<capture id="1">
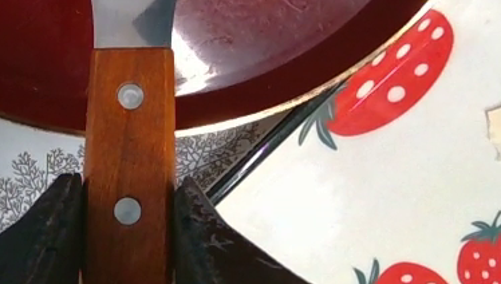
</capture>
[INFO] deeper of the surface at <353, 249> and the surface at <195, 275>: the surface at <353, 249>
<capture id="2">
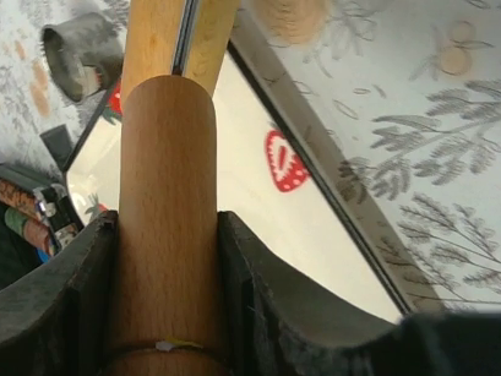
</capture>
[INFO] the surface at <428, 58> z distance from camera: 205 mm
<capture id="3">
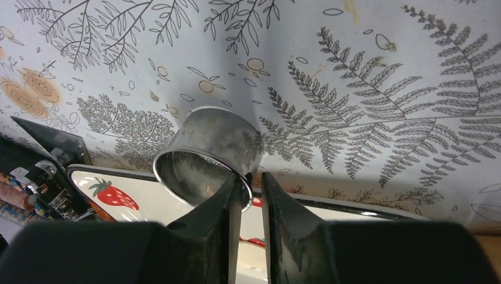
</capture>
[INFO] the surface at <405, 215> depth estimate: 145 mm
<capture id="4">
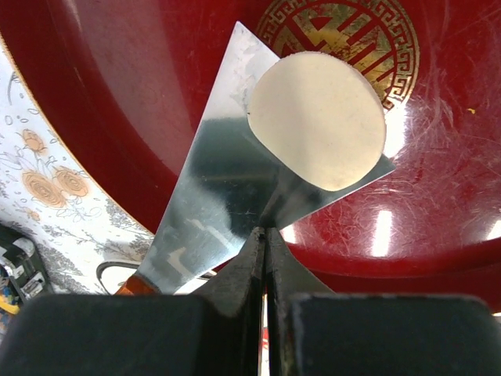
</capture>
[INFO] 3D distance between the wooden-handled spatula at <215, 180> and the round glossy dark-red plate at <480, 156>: 116 mm
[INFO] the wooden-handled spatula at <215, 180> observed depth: 138 mm
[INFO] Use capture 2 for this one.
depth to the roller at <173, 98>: 134 mm
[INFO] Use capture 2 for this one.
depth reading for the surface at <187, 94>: 136 mm
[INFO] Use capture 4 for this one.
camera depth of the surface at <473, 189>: 154 mm
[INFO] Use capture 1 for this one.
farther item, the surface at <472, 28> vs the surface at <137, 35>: the surface at <472, 28>
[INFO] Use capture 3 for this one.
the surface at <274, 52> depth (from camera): 111 mm
